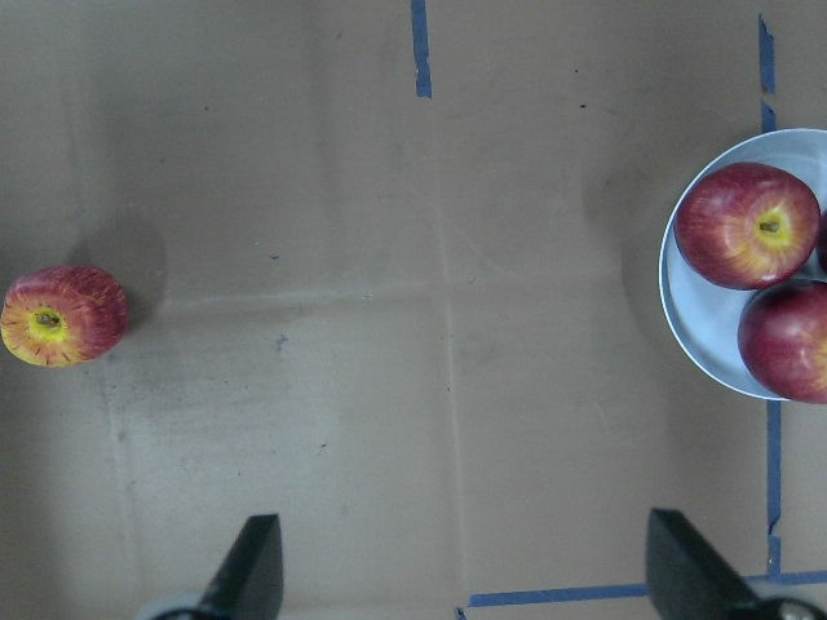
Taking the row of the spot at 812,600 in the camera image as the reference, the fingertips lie above it.
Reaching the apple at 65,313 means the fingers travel 22.8 cm to the left, 3.2 cm up and 21.3 cm forward.
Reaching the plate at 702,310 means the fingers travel 18.5 cm to the right, 2.9 cm up and 26.0 cm forward.
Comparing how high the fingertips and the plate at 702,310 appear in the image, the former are lower.
